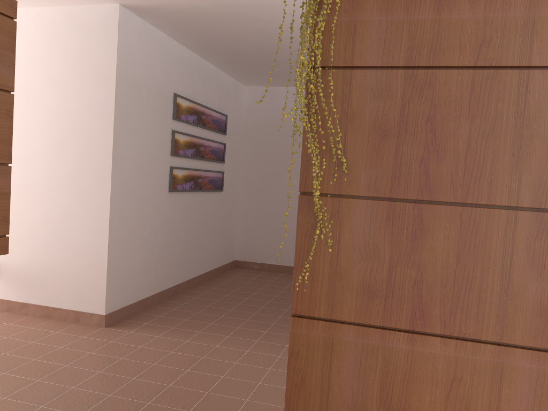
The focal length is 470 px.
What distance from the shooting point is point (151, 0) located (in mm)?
3492

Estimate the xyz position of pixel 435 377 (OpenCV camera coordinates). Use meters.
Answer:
(0.49, 0.52, 1.44)

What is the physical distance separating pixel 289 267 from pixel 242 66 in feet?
8.80

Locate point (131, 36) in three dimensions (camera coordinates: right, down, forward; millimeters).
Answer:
(-1138, -1352, 3788)

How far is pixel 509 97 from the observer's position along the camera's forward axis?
1.36 m

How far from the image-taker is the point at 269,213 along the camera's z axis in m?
6.47

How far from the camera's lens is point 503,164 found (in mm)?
1371

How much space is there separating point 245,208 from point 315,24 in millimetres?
5119

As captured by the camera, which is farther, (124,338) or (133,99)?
(133,99)

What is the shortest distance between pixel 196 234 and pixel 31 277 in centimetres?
181

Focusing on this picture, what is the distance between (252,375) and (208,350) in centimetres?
52

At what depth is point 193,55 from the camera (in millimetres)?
4898

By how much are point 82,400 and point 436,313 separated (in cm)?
200

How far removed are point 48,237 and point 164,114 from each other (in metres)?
1.47

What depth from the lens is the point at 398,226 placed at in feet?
4.77

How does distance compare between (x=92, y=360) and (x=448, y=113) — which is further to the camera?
(x=92, y=360)

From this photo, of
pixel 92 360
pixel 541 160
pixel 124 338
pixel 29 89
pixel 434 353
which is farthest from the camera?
pixel 29 89

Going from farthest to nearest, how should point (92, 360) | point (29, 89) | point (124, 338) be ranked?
point (29, 89) → point (124, 338) → point (92, 360)

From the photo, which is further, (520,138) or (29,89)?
(29,89)

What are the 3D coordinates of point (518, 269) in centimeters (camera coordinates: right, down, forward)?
(71, 18, 137)

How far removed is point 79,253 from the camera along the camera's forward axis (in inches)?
148

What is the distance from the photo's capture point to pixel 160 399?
260cm

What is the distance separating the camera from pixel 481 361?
140 centimetres
